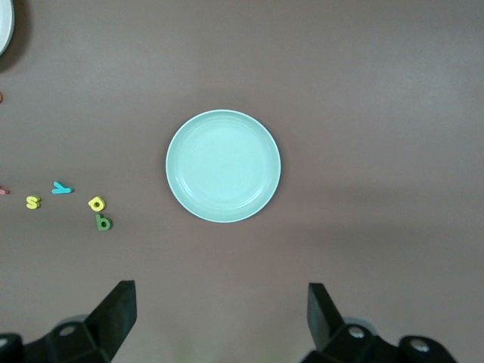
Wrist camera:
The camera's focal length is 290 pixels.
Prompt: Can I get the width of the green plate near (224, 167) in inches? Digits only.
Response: 7.8

